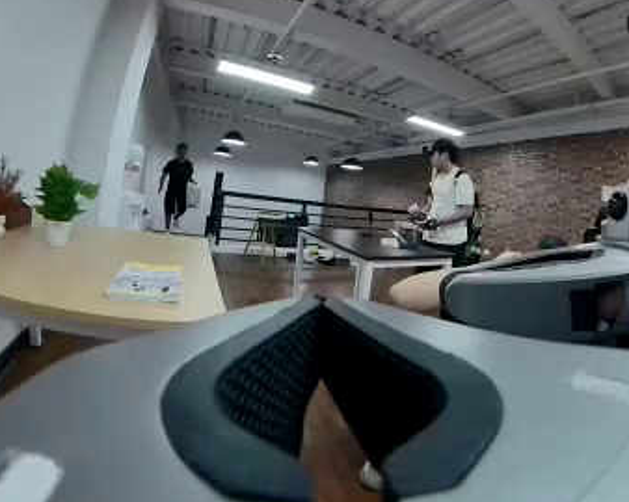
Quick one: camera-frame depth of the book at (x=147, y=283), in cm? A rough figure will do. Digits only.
73
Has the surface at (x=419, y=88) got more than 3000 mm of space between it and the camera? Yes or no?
yes
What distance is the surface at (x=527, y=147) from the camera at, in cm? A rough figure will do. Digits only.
388
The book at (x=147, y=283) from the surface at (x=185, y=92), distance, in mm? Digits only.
5023
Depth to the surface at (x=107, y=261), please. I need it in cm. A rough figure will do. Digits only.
84
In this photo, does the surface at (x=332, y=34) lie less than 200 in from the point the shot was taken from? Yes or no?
yes
